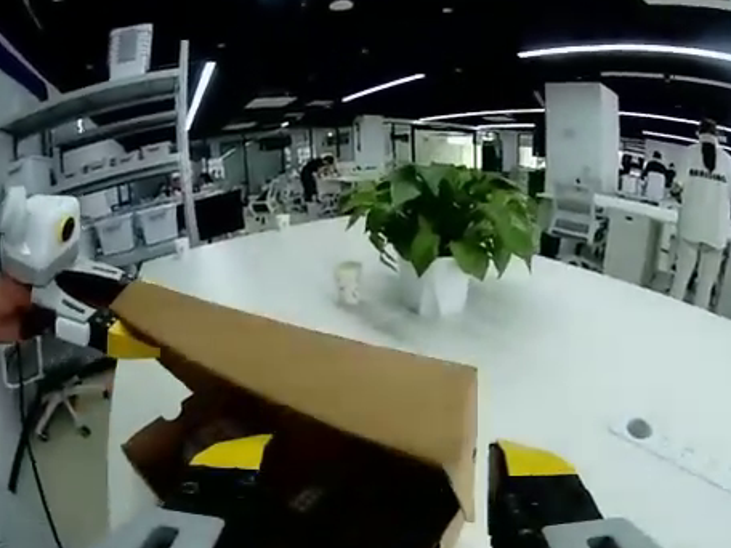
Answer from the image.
Between the spot at <316, 146> and the shoe box seen at <318, 515>, the one that lies farther from the camera is the spot at <316, 146>.
distance from the spot at <316, 146> to the shoe box seen at <318, 515> is roughly 660.3 cm
From the viewpoint of this photo, the white table seen at <622, 354> is 45.5 cm away.
The distance between the lens and the spot at <114, 225> is 170.9 cm.
Checking the spot at <137, 302> against the spot at <324, 189>, the farther from the camera turns out to be the spot at <324, 189>.
